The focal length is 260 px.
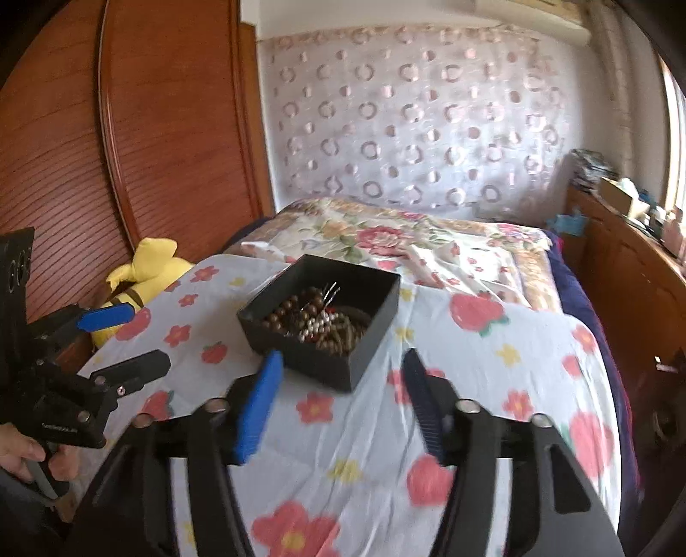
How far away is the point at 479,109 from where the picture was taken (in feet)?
4.389

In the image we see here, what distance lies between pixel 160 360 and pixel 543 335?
38.7cm

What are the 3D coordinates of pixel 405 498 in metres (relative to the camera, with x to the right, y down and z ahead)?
(0.048, 0.158, 0.148)

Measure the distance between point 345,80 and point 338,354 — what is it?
81.43 inches

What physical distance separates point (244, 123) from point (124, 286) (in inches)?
36.79

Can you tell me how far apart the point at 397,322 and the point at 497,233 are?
1059 mm

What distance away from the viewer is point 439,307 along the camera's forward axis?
32.1cm

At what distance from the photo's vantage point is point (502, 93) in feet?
3.879

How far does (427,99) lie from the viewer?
1.435 m

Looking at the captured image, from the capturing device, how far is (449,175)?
5.641ft

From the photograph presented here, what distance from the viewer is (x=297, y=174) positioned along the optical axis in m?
2.104

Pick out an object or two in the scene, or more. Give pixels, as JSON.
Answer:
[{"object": "wooden wardrobe", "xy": [128, 142]}]

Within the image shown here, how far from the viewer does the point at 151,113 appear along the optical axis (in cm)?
58.3

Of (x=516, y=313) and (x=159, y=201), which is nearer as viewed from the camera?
(x=516, y=313)

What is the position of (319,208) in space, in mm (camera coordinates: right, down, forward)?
(-112, -402, 1287)

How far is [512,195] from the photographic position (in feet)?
5.180

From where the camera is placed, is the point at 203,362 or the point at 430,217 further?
the point at 430,217

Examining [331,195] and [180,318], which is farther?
[331,195]
